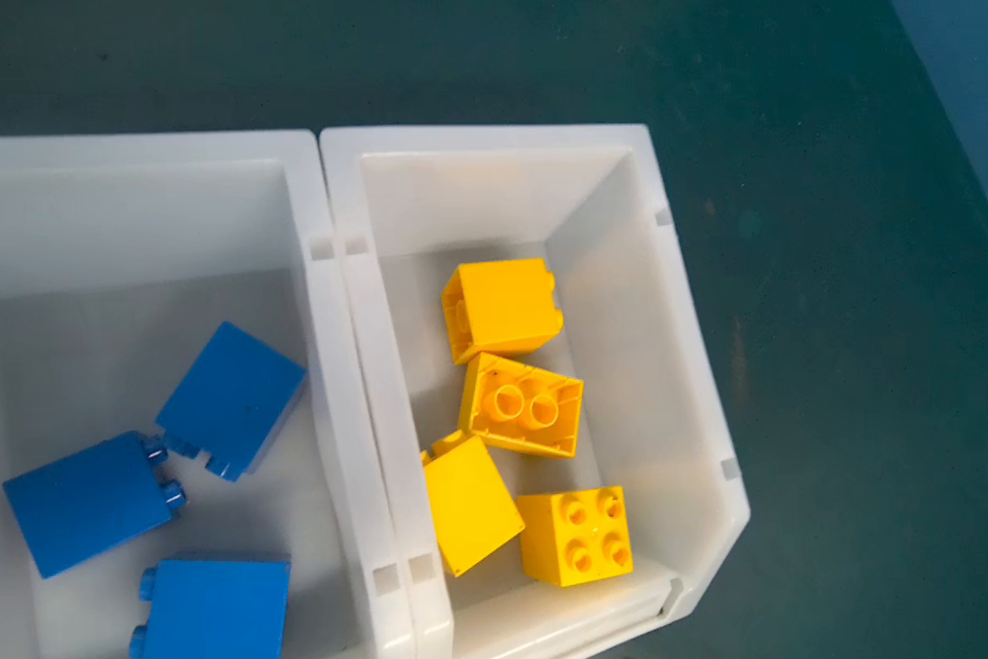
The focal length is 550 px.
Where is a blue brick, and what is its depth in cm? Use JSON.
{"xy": [227, 408], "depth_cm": 17.8}
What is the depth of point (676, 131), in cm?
30.6
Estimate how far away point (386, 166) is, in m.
0.17
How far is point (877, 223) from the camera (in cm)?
34.7
